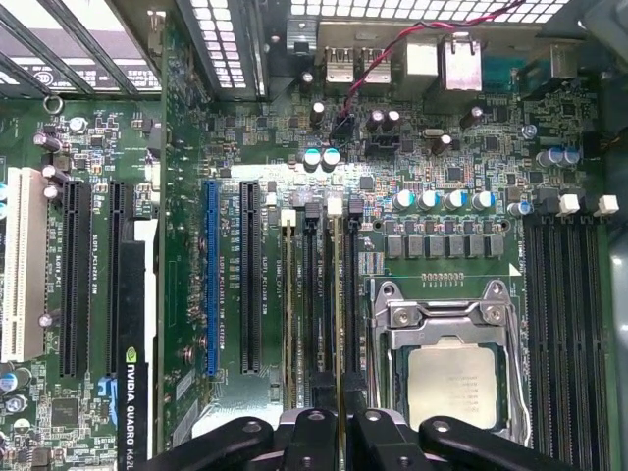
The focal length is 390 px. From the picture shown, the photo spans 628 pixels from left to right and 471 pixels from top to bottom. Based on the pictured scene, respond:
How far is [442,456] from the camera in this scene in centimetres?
10.4

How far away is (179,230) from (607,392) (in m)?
0.221

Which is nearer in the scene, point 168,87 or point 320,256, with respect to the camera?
point 168,87

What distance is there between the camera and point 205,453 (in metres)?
0.092

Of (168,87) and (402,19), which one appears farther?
(402,19)

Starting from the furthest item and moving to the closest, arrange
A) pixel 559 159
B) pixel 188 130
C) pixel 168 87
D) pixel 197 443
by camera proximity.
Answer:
pixel 559 159 > pixel 188 130 > pixel 168 87 > pixel 197 443

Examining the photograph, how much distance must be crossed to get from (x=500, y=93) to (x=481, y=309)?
11.4 cm

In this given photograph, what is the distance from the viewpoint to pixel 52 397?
179 mm

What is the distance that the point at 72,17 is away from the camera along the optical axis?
0.427 ft

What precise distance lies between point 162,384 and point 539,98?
22.1 cm

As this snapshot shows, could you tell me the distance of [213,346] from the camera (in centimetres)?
18.1

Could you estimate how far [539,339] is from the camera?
0.194 meters

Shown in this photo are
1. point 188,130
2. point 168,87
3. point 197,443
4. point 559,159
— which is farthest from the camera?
point 559,159

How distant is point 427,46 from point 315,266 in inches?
4.45

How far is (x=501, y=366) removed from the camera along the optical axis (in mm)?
190

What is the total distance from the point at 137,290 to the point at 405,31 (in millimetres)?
133

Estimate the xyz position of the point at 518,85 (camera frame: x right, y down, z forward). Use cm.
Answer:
(10.9, -8.2, 20.4)

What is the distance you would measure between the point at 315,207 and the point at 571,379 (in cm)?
15.7

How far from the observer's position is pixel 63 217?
0.179m

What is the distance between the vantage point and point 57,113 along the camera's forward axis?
187 millimetres

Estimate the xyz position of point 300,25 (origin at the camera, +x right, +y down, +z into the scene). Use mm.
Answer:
(-6, -92, 164)

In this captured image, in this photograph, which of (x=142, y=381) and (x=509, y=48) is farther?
(x=509, y=48)

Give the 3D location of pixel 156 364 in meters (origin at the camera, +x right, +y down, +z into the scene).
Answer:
(-0.049, 0.038, 0.119)
